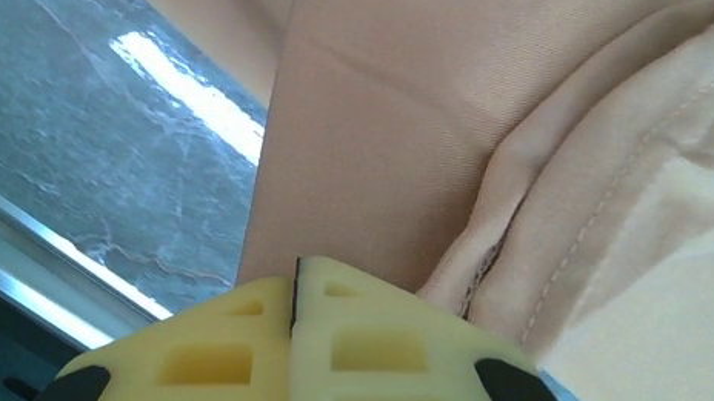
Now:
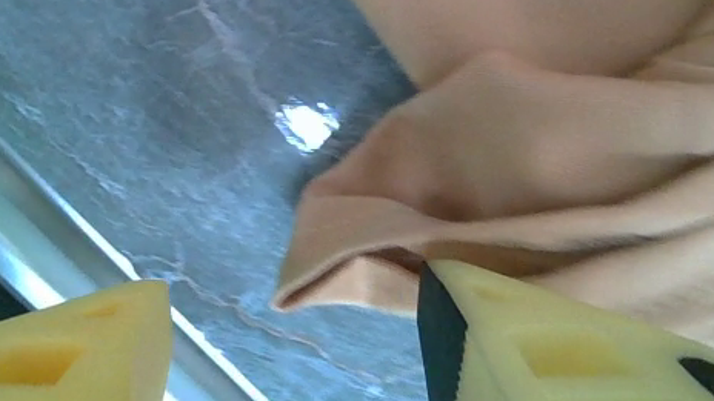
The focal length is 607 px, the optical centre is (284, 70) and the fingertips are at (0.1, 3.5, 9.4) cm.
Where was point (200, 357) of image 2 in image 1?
[125, 302]
